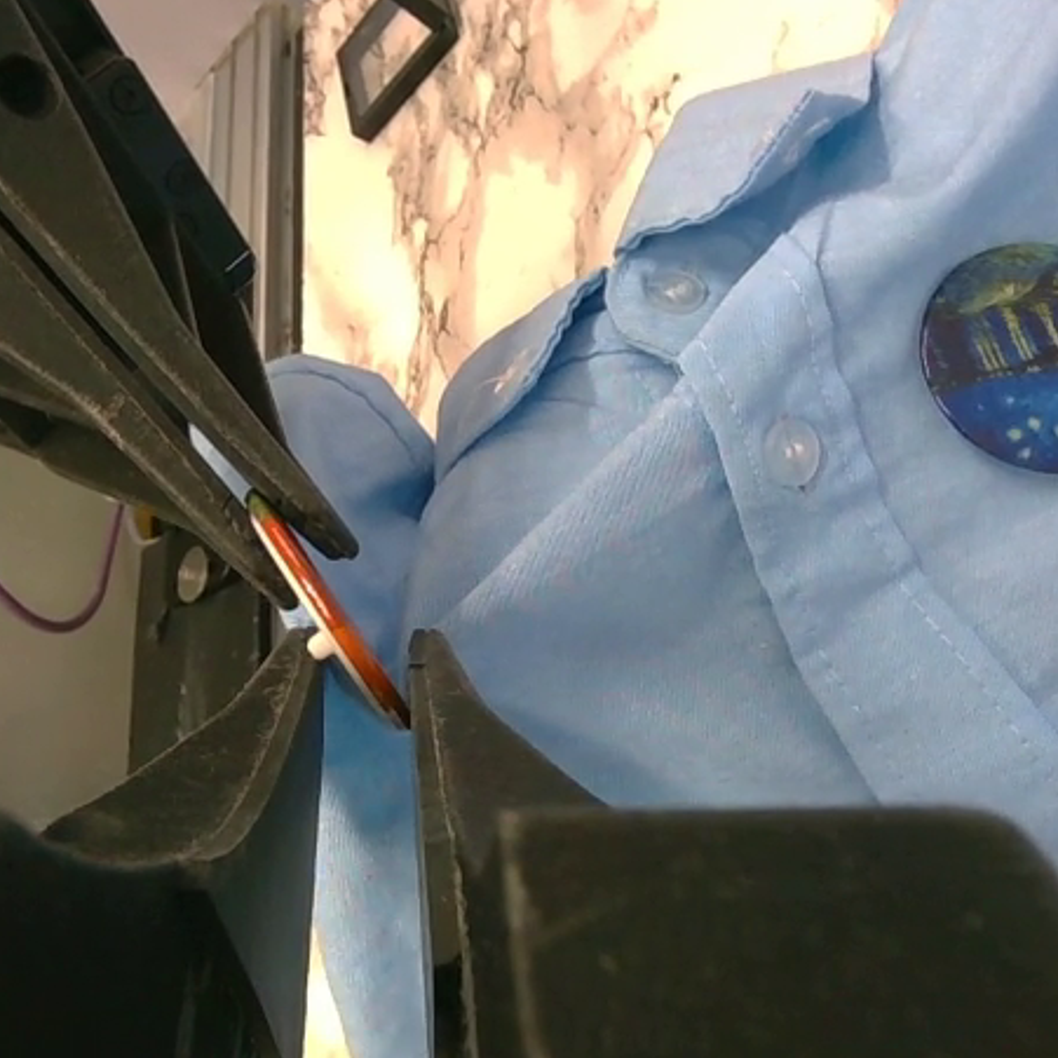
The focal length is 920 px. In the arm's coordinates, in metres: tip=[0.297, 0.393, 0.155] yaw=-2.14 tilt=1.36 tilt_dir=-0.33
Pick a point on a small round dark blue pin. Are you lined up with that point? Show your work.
Small round dark blue pin: pixel (1035, 329)
Going straight down, the gripper lands at: (656, 708)
Offset right in the image ≈ 0.081 m
Offset up in the image ≈ 0.071 m
Image right, in the arm's axes = (cos(yaw), sin(yaw)) = (cos(-2.14), sin(-2.14)) = (-0.539, -0.842)
Image up, in the arm's axes = (-sin(yaw), cos(yaw)) = (0.842, -0.539)
Move = offset right × image right + offset up × image up = 0.081 × (-0.539, -0.842) + 0.071 × (0.842, -0.539) = (0.016, -0.106) m
New position = tip + move = (0.297, 0.393) + (0.016, -0.106) = (0.313, 0.287) m
Distance to move = √(0.016² + (-0.106)²) = 0.107 m
Lined up (within 0.02 m)? 0.107 ≥ 0.02, so no
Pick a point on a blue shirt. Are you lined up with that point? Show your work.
Blue shirt: pixel (707, 545)
Going straight down, the gripper lands at: (656, 708)
Offset right in the image ≈ 0.017 m
Offset up in the image ≈ 0.032 m
Image right, in the arm's axes = (cos(yaw), sin(yaw)) = (cos(-2.14), sin(-2.14)) = (-0.539, -0.842)
Image up, in the arm's axes = (-sin(yaw), cos(yaw)) = (0.842, -0.539)
Move = offset right × image right + offset up × image up = 0.017 × (-0.539, -0.842) + 0.032 × (0.842, -0.539) = (0.018, -0.032) m
New position = tip + move = (0.297, 0.393) + (0.018, -0.032) = (0.315, 0.361) m
Distance to move = √(0.018² + (-0.032)²) = 0.037 m
Lined up (within 0.02 m)? 0.037 ≥ 0.02, so no
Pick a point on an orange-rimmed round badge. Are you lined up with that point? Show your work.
Orange-rimmed round badge: pixel (336, 639)
Going straight down, the gripper lands at: (656, 708)
Offset right in the image ≈ 0.010 m, ignoring height (the point only appears left of the landing spot because of the viewpoint)
Offset up in the image ≈ -0.003 m
Image right, in the arm's axes = (cos(yaw), sin(yaw)) = (cos(-2.14), sin(-2.14)) = (-0.539, -0.842)
Image up, in the arm's axes = (-sin(yaw), cos(yaw)) = (0.842, -0.539)
Move = offset right × image right + offset up × image up = 0.010 × (-0.539, -0.842) + (-0.003) × (0.842, -0.539) = (-0.008, -0.007) m
New position = tip + move = (0.297, 0.393) + (-0.008, -0.007) = (0.289, 0.386) m
Distance to move = √((-0.008)² + (-0.007)²) = 0.011 m
Lined up (within 0.02 m)? 0.011 < 0.02, so yes
